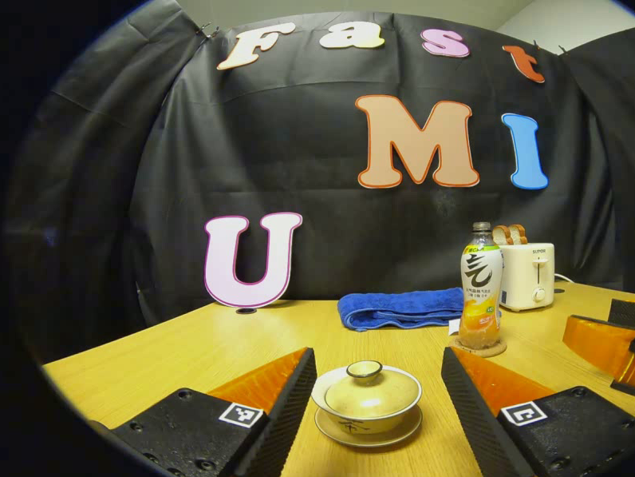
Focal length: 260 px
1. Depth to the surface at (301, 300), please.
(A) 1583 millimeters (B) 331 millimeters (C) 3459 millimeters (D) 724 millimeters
(D) 724 millimeters
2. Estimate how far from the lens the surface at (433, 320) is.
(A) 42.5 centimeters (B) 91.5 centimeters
(A) 42.5 centimeters
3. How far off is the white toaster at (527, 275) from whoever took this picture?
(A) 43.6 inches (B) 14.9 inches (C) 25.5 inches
(B) 14.9 inches
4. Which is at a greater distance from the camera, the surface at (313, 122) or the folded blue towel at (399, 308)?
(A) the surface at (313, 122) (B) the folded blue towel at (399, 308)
(A) the surface at (313, 122)
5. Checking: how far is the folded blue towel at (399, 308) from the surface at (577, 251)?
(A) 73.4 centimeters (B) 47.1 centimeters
(A) 73.4 centimeters
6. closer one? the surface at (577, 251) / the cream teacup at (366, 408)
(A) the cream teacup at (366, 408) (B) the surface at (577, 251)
(A) the cream teacup at (366, 408)
